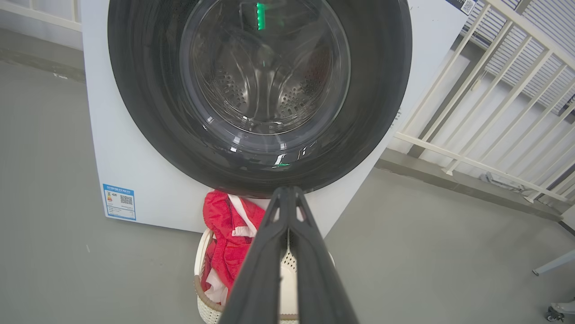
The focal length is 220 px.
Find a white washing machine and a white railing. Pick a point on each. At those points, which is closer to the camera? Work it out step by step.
White washing machine: pixel (246, 90), depth ≈ 45.3 cm
White railing: pixel (524, 150), depth ≈ 173.3 cm
Comparison: 45.3 < 173.3
Closer: white washing machine
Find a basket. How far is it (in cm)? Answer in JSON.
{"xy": [210, 309], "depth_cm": 37.8}
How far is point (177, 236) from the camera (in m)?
0.619
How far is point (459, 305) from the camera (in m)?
0.782
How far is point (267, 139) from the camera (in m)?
0.504
